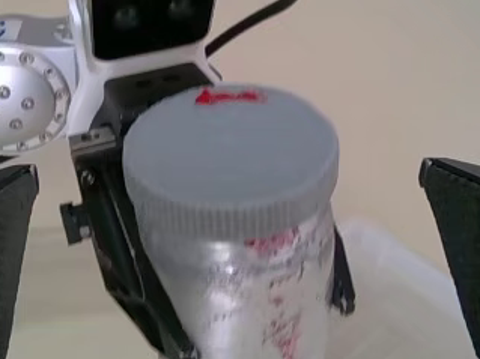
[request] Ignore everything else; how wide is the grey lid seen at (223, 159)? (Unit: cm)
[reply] Around 4.8cm, I'd say.
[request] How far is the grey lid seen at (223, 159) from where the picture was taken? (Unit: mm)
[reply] I'd say 133mm.
